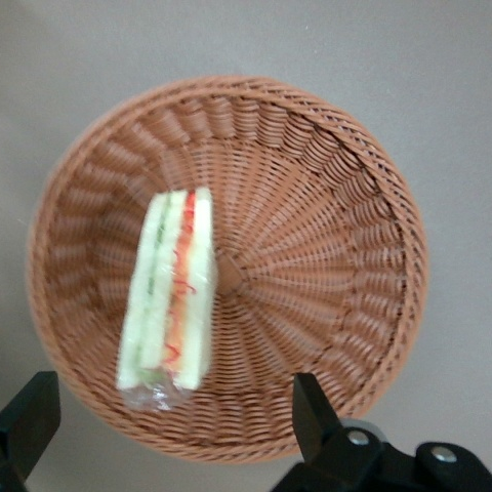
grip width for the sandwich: 6 cm.
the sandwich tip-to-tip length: 16 cm.
